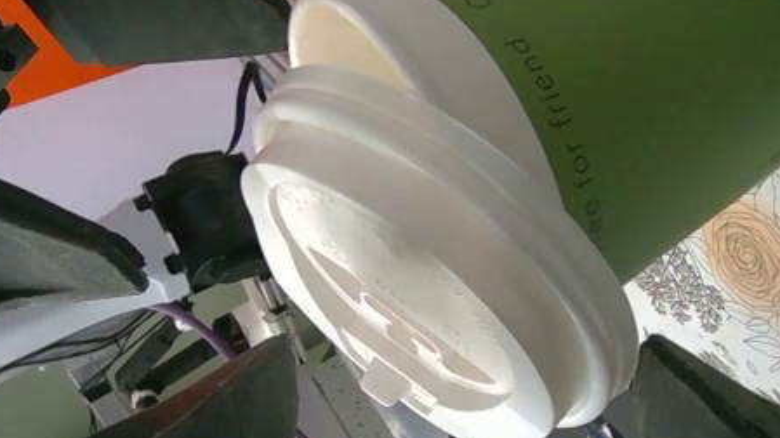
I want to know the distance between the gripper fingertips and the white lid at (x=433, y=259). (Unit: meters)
0.039 meters
